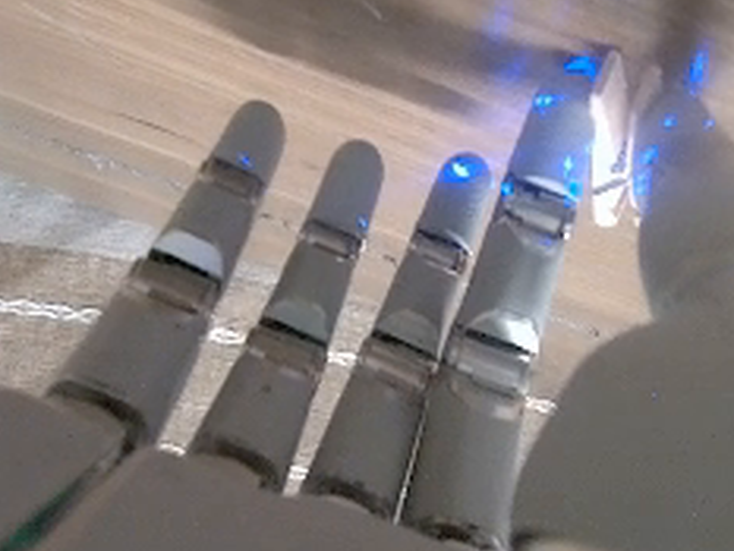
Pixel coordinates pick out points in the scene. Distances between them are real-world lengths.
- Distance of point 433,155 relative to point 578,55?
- About 3.6 in.
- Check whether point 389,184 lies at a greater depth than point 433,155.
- Yep.
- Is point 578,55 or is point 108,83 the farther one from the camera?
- Point 108,83.
